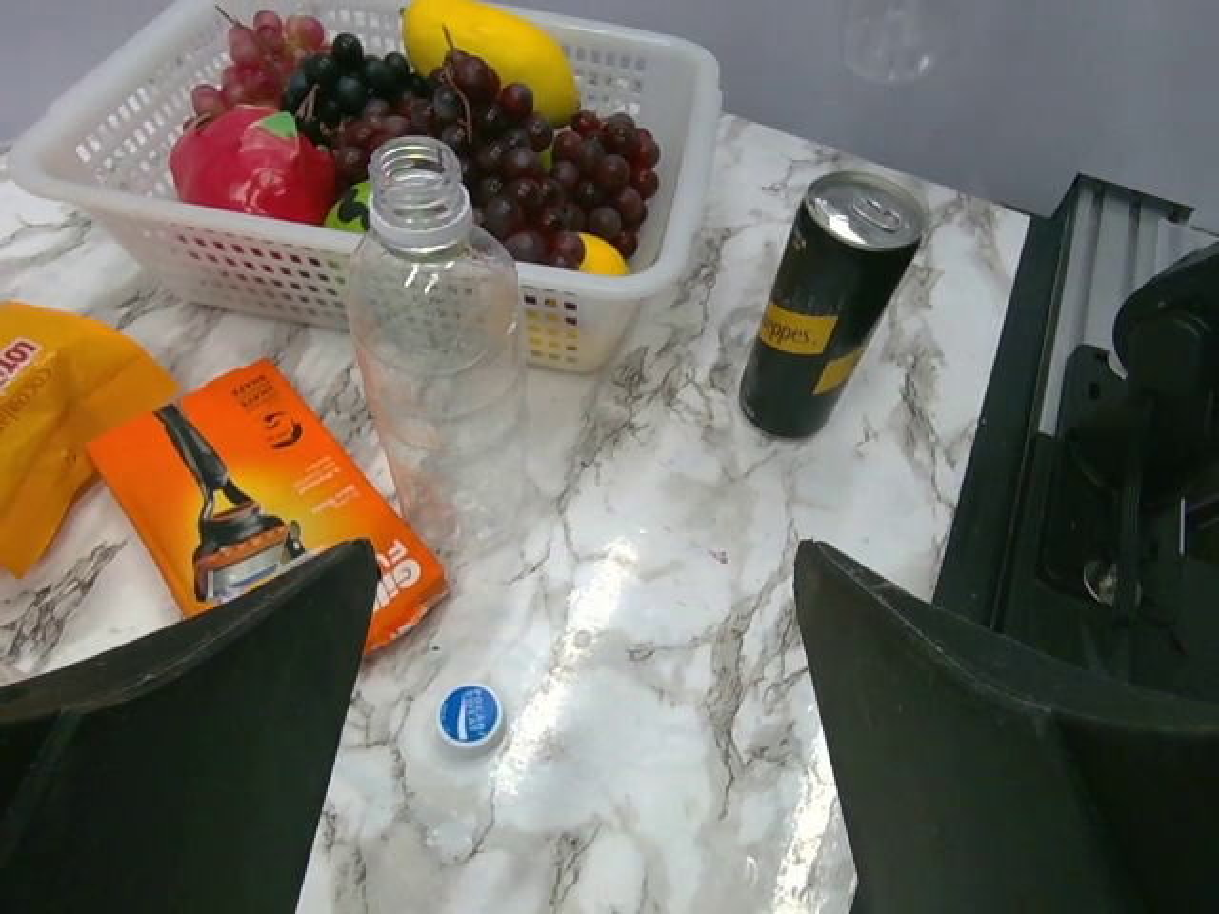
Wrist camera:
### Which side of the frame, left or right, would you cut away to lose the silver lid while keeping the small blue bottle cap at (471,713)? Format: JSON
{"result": "right"}

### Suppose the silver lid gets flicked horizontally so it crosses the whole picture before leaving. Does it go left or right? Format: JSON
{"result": "left"}

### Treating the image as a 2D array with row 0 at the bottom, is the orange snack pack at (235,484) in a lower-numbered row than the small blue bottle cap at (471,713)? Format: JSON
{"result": "no"}

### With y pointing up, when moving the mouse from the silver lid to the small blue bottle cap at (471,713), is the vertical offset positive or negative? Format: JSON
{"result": "negative"}

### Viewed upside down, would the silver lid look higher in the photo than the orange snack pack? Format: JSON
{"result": "no"}

